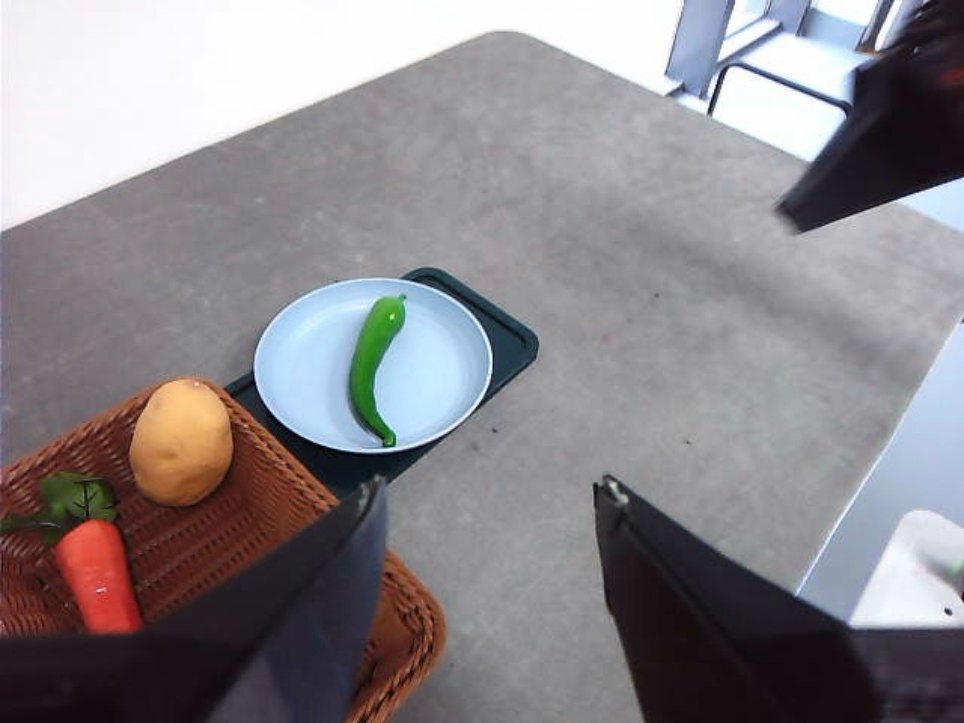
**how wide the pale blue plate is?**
Approximately 20.6cm.

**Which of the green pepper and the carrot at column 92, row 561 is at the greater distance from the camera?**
The green pepper, it's more distant.

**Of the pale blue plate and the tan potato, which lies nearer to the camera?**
The tan potato sits closer.

